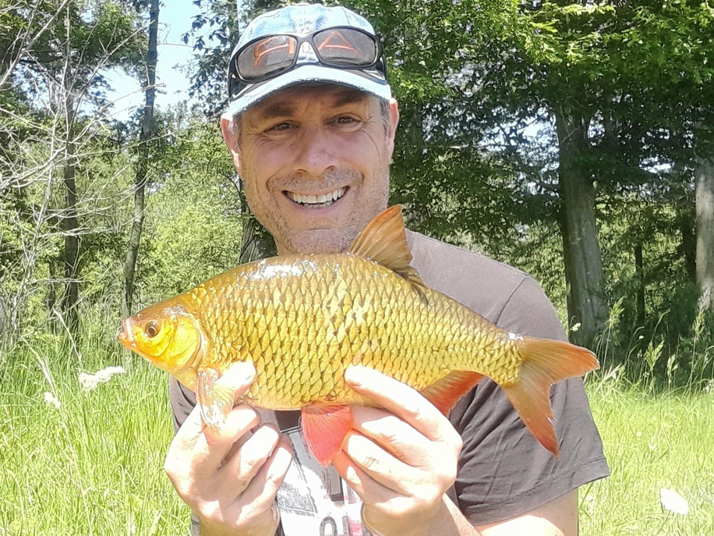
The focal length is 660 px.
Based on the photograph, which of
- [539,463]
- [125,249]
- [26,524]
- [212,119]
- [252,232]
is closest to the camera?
[539,463]

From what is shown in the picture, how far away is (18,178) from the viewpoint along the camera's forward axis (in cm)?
549

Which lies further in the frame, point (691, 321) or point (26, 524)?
point (691, 321)

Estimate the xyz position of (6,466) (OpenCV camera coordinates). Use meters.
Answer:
(-1.57, 0.89, 2.95)

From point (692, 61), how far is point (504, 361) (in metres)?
9.04

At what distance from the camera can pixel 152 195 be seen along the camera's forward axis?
674 inches

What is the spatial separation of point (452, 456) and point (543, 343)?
0.28 m

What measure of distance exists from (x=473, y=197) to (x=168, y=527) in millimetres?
9233

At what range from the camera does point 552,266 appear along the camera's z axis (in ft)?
47.1

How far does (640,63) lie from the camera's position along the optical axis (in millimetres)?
8798

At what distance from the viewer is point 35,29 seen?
40.0 feet

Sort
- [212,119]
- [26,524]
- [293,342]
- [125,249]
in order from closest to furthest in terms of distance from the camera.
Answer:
[293,342], [26,524], [212,119], [125,249]

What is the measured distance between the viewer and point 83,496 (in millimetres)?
2390

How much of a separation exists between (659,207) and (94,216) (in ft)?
34.4

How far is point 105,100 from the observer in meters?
14.6

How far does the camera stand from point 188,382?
1232mm

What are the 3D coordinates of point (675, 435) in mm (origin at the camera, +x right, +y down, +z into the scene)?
(2111, 1111, 4376)

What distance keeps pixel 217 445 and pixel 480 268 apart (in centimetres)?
86

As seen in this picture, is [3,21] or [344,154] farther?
[3,21]

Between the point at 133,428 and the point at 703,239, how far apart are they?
10.0 m

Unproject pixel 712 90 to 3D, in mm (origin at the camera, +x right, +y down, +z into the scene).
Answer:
(5312, -2653, 9857)

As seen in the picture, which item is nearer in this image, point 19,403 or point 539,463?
point 539,463

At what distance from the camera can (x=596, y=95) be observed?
10.7 metres
